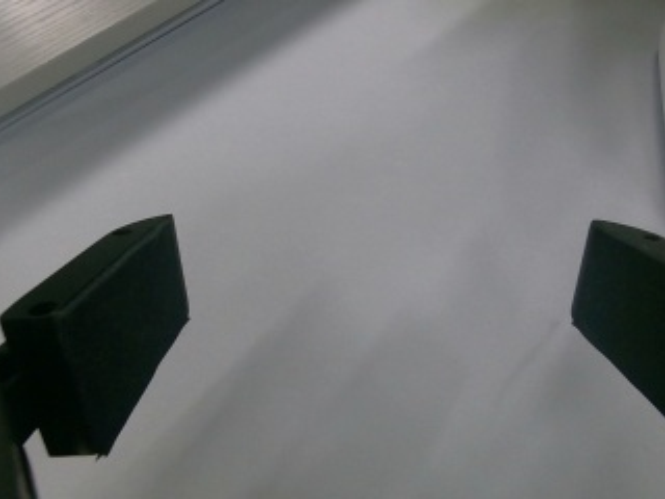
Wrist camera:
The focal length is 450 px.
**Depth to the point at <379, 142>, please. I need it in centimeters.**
The depth is 16.4 cm.

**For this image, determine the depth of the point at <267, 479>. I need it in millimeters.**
The point at <267, 479> sits about 113 mm away.

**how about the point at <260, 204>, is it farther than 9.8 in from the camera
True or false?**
false

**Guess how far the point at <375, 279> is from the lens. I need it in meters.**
Looks like 0.138 m.

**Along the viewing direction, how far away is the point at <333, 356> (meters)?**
Its depth is about 0.127 m.

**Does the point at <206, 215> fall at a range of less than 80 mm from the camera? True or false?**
false

